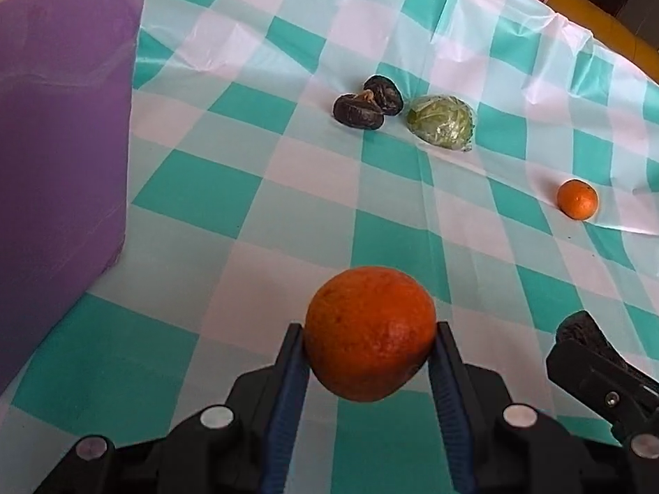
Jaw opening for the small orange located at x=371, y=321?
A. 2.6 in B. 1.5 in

B

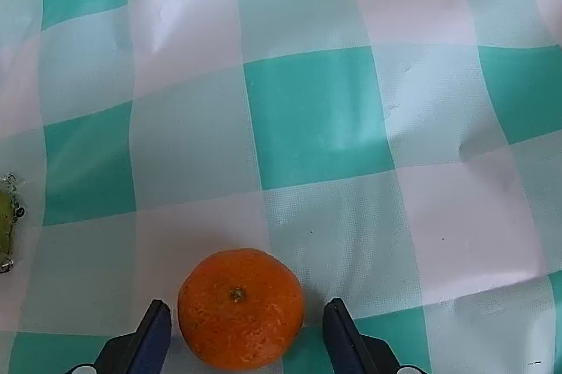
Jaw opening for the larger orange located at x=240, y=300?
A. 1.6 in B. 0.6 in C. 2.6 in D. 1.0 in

A

